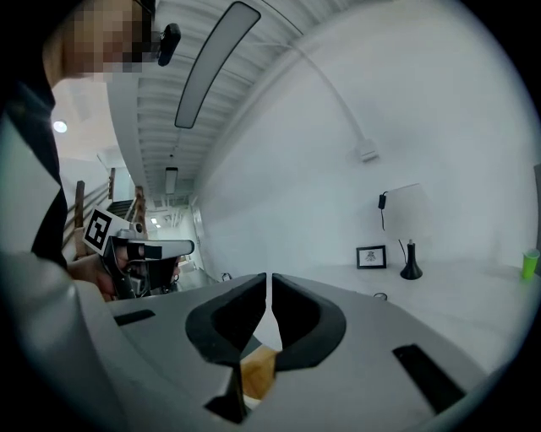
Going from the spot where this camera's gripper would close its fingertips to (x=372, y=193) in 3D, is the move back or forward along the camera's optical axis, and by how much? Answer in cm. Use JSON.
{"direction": "forward", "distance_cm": 42.6}

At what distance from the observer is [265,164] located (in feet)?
3.48

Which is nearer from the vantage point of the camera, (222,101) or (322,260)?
(322,260)

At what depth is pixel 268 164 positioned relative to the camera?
1.03 meters

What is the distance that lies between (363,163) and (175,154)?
261.7 centimetres

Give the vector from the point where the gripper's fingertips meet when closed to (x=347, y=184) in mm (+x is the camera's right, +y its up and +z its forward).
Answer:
(424, 205, 515)

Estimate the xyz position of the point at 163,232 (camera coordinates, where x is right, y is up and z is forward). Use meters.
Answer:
(-3.757, -0.709, 3.736)

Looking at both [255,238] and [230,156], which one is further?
[230,156]

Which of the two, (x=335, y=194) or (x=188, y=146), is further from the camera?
(x=188, y=146)

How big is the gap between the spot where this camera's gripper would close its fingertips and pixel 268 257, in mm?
1126

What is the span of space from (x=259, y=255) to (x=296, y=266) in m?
0.46

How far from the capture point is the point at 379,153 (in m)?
0.47

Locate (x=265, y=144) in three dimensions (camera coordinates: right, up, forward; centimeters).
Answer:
(-3.4, 58.3, 102.0)

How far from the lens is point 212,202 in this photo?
2060 mm

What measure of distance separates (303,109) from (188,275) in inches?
178.96

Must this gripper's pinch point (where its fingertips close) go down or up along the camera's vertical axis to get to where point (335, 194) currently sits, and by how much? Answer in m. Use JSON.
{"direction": "up", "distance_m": 0.156}

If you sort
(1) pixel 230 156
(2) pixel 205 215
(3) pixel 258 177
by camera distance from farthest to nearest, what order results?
(2) pixel 205 215 > (1) pixel 230 156 > (3) pixel 258 177

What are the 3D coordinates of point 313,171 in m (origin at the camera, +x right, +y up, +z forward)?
(0.271, 0.256, 0.757)

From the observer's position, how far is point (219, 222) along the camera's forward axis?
6.345 feet

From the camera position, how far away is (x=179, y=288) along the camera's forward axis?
2.48m

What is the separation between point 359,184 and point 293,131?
1.880 feet

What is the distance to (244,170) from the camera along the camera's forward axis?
128.2cm

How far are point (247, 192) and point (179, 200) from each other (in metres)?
3.53

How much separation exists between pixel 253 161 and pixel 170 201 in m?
3.69

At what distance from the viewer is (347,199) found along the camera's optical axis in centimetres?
63.3

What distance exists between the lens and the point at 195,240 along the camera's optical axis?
339.8cm

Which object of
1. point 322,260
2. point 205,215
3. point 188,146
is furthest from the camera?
point 205,215
